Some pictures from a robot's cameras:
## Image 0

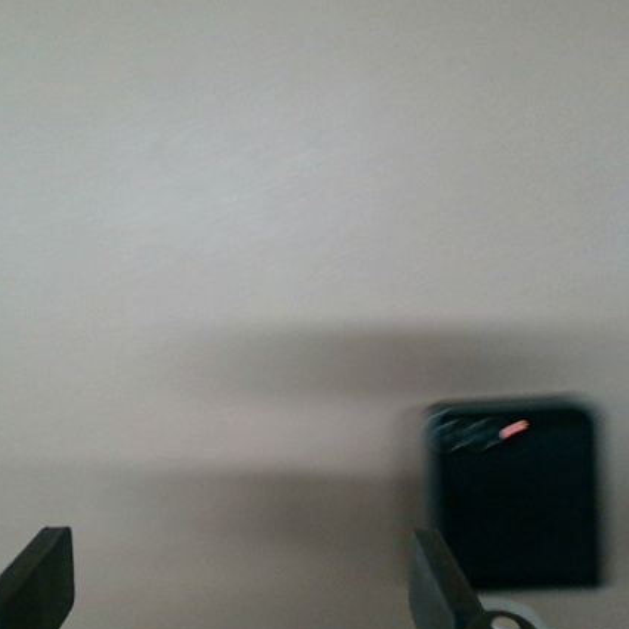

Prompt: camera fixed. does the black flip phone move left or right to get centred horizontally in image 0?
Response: Left

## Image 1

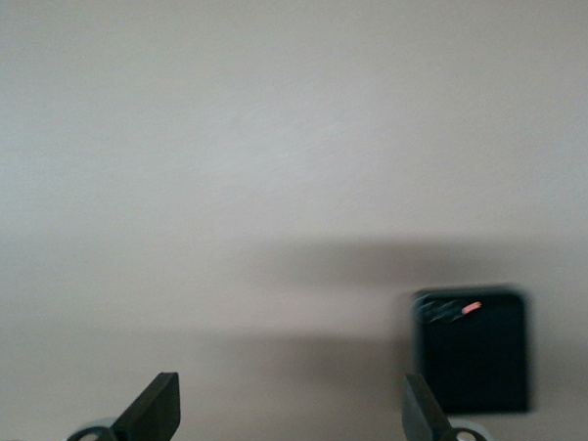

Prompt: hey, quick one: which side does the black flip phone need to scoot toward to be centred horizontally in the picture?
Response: Left

